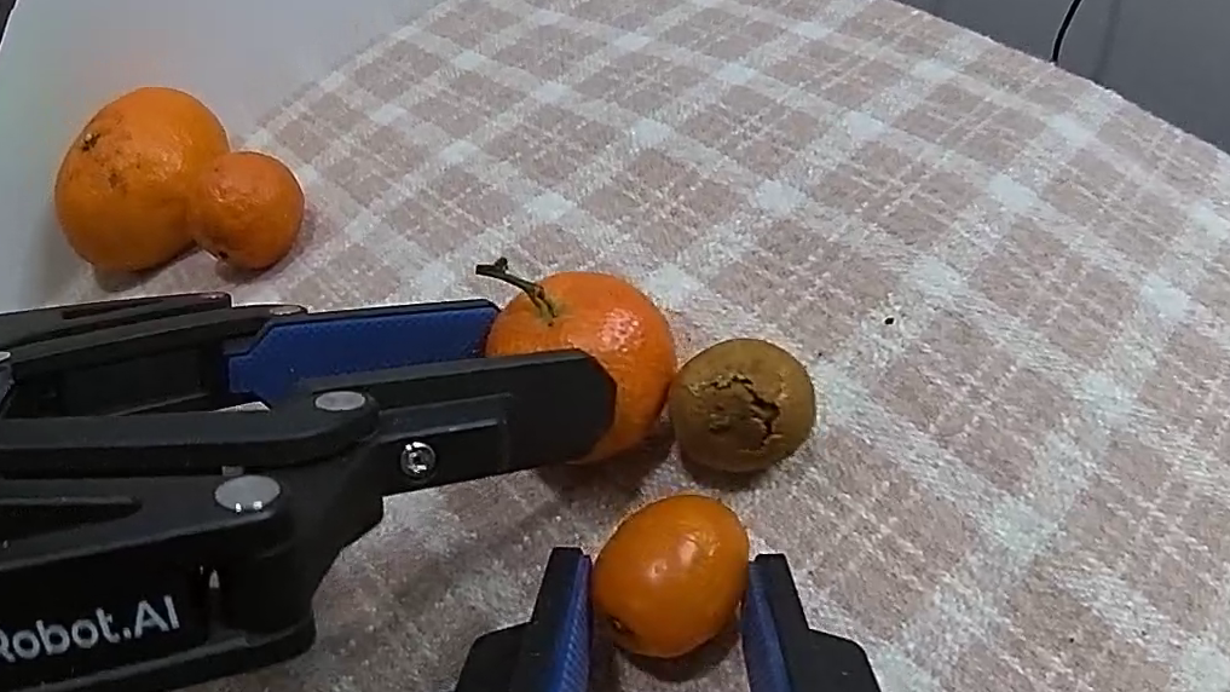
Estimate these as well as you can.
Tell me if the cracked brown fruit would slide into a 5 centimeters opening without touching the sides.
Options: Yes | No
Yes
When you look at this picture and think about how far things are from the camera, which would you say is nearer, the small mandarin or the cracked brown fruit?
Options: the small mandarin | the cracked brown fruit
the small mandarin
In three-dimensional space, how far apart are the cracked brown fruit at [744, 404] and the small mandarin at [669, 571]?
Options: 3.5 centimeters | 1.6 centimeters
3.5 centimeters
